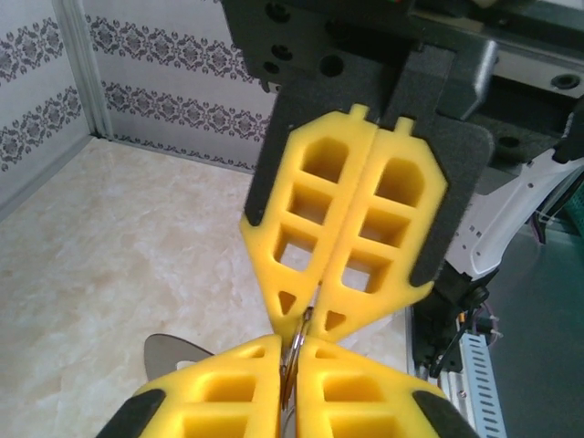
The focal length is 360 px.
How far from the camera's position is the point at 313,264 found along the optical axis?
9.3 centimetres

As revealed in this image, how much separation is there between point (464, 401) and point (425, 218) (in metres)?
0.52

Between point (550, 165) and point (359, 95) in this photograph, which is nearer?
point (359, 95)

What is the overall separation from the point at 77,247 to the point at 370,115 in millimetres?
631

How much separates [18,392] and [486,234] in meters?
0.60

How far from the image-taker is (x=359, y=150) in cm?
8.7

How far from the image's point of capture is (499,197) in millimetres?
403

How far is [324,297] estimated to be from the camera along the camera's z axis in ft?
0.31

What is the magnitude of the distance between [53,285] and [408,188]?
60.0 cm

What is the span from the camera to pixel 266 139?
0.300ft

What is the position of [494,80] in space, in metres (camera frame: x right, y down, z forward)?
(0.061, -0.041, 0.104)

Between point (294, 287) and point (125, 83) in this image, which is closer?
point (294, 287)

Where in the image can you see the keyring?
(294,354)

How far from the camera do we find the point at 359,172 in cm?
8.8

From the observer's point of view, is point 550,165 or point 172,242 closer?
point 550,165

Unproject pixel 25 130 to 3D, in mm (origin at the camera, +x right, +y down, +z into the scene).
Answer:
(-495, -173, 674)

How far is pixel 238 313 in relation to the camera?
548 millimetres

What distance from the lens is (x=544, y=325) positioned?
0.60 m
